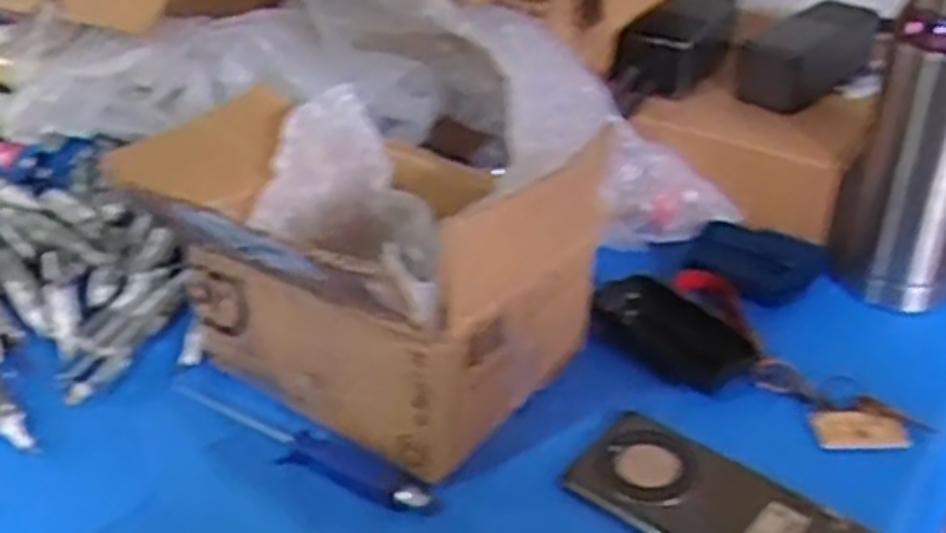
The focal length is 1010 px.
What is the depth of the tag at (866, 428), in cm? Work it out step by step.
Edge pixels: (811, 430), (907, 430)
True size ≈ 5.6 cm
Apparent size = 907 - 811 = 96 px
Depth = focal length · true size / apparent size = 1010 · 5.6 / 96 = 58.9 cm
